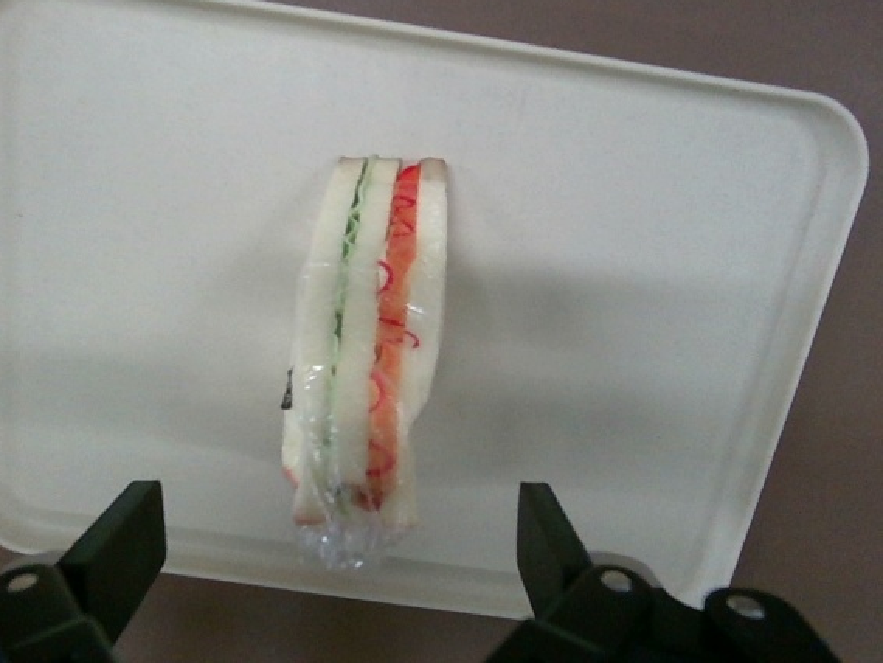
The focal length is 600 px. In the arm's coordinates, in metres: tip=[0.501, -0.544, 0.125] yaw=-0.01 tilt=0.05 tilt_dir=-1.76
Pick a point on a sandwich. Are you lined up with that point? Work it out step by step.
Sandwich: at (363, 384)
Where the gripper would land: (352, 444)
Offset right in the image ≈ 0.004 m
Offset up in the image ≈ 0.019 m
Image right, in the arm's axes = (cos(yaw), sin(yaw)) = (cos(-0.01), sin(-0.01)) = (1.000, -0.010)
Image up, in the arm's axes = (-sin(yaw), cos(yaw)) = (0.010, 1.000)
Move = offset right × image right + offset up × image up = 0.004 × (1.000, -0.010) + 0.019 × (0.010, 1.000) = (0.004, 0.019) m
New position = tip + move = (0.501, -0.544) + (0.004, 0.019) = (0.505, -0.525) m
Length of the move = √(0.004² + 0.019²) = 0.019 m
Lined up (within 0.02 m)? 0.019 < 0.02, so yes
